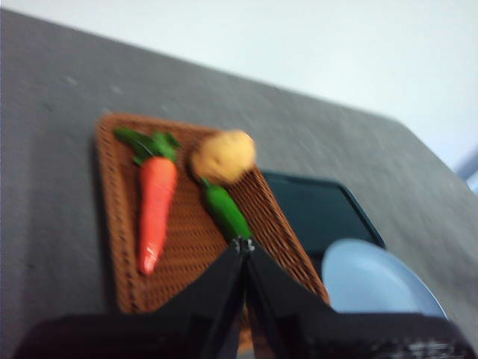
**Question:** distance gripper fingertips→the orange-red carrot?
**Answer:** 22.7 centimeters

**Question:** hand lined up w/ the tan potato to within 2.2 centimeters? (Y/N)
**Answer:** N

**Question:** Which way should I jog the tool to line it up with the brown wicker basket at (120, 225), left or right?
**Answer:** Left

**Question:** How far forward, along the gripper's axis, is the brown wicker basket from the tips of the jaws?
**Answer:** 14.0 centimeters

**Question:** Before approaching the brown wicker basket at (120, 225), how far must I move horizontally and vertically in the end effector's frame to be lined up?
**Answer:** 10.5 centimeters left, 6.5 centimeters down

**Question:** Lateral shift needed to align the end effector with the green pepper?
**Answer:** 2.3 centimeters left

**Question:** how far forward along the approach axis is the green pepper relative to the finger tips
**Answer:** 24.0 centimeters

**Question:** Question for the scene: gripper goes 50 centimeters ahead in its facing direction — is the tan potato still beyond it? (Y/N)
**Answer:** N

